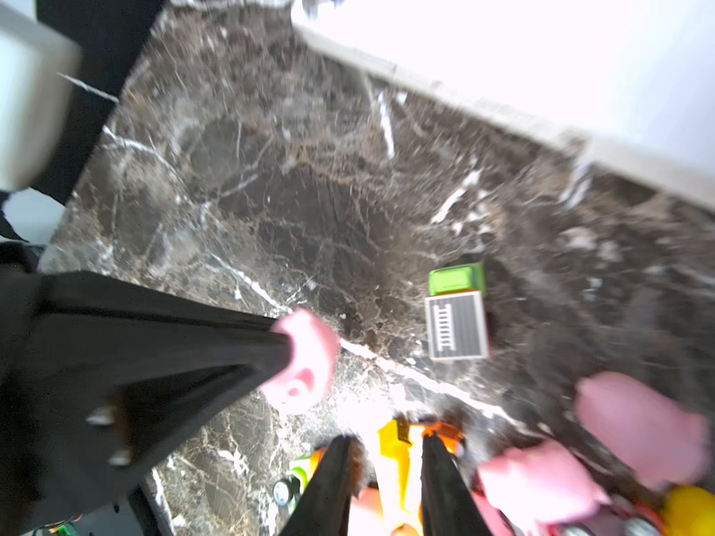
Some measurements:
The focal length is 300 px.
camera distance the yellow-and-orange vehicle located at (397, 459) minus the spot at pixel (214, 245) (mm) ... -123
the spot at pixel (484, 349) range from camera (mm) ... 130
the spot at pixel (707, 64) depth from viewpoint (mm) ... 88
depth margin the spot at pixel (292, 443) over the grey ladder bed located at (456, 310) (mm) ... 71
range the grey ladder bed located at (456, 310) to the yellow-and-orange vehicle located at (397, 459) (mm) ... 80
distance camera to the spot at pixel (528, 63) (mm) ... 114
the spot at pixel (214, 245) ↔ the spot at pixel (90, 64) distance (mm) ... 317
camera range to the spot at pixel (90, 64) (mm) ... 400
